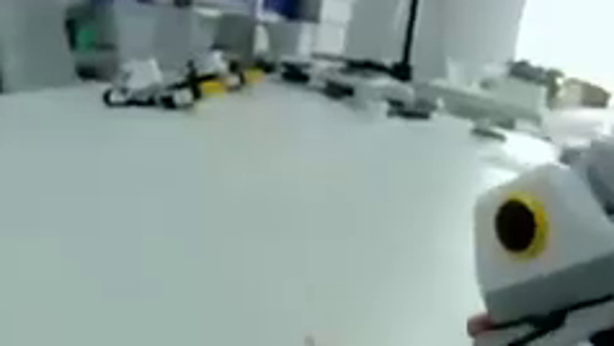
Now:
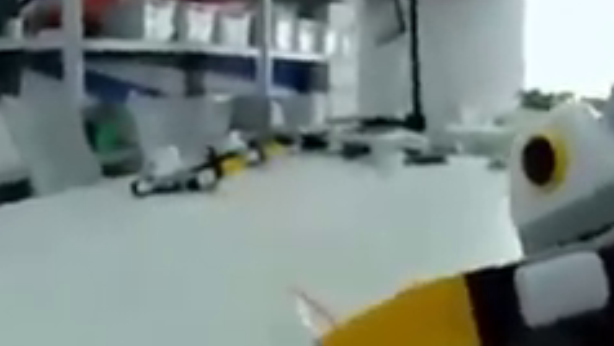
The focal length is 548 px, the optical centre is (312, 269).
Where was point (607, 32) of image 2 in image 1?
[608, 19]
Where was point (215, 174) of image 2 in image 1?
[193, 94]
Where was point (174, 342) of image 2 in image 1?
[135, 287]
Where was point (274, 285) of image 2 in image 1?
[245, 233]
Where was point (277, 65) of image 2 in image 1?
out of view
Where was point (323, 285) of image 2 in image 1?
[296, 240]
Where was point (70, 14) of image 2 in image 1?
out of view
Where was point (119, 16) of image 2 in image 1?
out of view
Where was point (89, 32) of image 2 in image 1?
out of view
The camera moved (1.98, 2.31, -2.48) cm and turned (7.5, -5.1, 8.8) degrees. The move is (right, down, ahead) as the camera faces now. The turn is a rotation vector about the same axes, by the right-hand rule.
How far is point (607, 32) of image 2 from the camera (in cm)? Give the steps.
Same point in image 1: (608, 19)
Lens distortion: too large to triangulate
Estimated depth ≈ 424.6 cm
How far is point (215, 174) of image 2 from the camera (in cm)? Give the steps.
Same point in image 1: (193, 94)
Lens distortion: too large to triangulate
Estimated depth ≈ 105.0 cm
